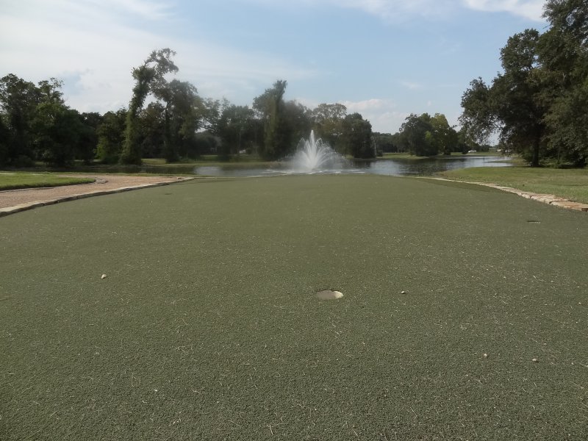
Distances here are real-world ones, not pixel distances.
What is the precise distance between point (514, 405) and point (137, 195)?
11.6 meters

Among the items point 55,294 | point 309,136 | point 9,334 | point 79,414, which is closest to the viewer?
point 79,414

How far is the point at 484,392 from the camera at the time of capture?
2104 mm

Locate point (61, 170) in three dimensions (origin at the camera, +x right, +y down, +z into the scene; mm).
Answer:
(-21680, -4692, 36000)

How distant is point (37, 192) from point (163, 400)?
43.1 ft

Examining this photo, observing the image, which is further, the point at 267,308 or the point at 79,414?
the point at 267,308

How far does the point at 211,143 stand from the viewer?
6825 cm

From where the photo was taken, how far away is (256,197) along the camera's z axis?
1080cm

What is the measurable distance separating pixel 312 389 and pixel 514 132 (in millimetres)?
35873

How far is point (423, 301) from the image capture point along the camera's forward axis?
3.32 m

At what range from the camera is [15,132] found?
41.3 m

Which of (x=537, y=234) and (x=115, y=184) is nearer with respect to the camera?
(x=537, y=234)

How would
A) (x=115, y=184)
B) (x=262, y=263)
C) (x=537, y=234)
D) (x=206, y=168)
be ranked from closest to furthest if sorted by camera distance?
(x=262, y=263)
(x=537, y=234)
(x=115, y=184)
(x=206, y=168)

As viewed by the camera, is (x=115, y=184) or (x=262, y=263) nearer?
(x=262, y=263)

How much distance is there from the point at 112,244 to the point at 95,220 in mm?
2337

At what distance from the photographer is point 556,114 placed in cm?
2436

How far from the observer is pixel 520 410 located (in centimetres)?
197

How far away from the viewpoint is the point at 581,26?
83.9 ft

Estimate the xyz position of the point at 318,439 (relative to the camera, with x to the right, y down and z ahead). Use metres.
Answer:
(0.12, 1.03, 1.83)

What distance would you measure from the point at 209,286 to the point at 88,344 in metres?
1.26

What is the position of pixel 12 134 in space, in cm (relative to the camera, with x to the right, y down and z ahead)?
(-2962, -900, 4059)

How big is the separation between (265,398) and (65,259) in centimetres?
377

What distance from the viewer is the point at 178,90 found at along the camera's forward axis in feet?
177
